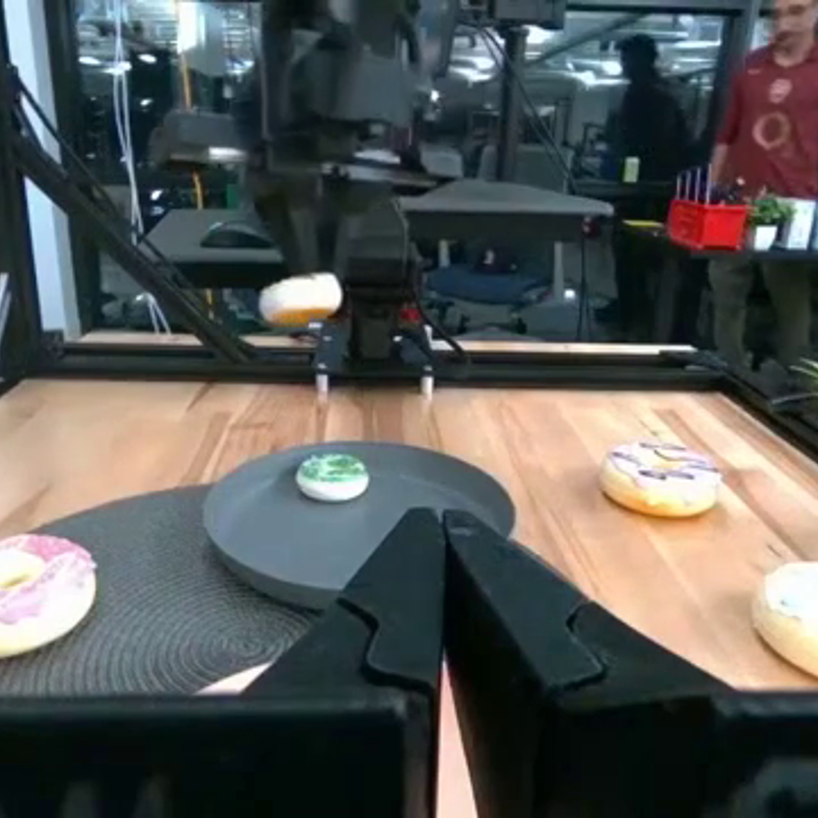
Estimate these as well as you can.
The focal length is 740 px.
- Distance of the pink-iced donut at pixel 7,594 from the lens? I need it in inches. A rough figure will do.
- That's 14 in.
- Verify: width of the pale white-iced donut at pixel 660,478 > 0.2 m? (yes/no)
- No.
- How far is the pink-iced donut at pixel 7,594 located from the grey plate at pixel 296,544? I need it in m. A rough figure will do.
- My estimate is 0.16 m.
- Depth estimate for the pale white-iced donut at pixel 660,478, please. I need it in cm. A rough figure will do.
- 51 cm from the camera.
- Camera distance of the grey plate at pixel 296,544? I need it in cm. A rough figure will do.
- It's about 45 cm away.
